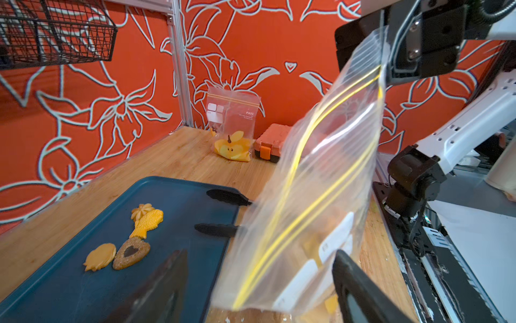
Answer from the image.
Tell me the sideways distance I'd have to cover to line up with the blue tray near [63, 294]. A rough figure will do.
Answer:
28cm to the left, approximately.
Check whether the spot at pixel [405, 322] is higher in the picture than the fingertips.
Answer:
No.
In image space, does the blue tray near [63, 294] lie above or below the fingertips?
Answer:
The blue tray near [63, 294] appears below the fingertips in the image.
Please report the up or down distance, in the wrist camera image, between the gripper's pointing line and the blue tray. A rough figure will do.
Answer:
19cm down relative to the gripper axis.
